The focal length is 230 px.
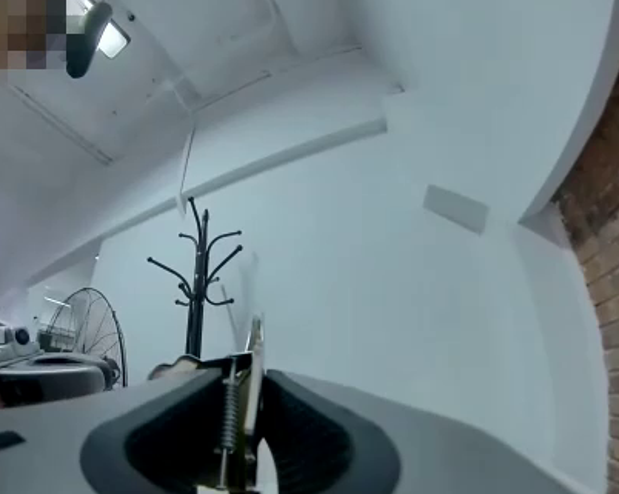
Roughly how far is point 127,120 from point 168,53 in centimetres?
98.4

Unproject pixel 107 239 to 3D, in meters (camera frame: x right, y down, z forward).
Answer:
(-1.685, -0.083, 1.479)

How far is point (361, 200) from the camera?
0.995m

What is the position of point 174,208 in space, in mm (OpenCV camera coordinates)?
(-866, -265, 1336)

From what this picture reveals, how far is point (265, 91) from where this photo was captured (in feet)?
4.961

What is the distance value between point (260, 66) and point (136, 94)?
1.274 m

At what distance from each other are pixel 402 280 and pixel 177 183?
4.638 ft

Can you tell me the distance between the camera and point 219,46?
4.722 ft

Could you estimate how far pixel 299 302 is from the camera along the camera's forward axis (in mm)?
872

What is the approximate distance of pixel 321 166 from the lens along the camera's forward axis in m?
1.134

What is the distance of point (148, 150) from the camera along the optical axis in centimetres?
177.2

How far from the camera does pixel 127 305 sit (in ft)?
3.600

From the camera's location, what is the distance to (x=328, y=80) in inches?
53.08

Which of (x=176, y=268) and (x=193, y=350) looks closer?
(x=193, y=350)

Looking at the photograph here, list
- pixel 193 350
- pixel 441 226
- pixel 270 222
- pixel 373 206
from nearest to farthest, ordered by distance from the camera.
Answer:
pixel 193 350 → pixel 441 226 → pixel 373 206 → pixel 270 222

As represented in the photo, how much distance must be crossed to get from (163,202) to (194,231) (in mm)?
409

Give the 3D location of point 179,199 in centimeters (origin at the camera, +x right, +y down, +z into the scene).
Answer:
(-80.5, -31.6, 129.5)

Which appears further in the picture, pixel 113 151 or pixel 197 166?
pixel 113 151

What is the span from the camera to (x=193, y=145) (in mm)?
1513

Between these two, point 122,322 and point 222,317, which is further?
point 122,322

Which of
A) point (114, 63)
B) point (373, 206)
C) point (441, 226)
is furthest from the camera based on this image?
point (114, 63)

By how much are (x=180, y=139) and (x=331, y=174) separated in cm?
138.1

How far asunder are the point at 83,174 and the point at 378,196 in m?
3.578
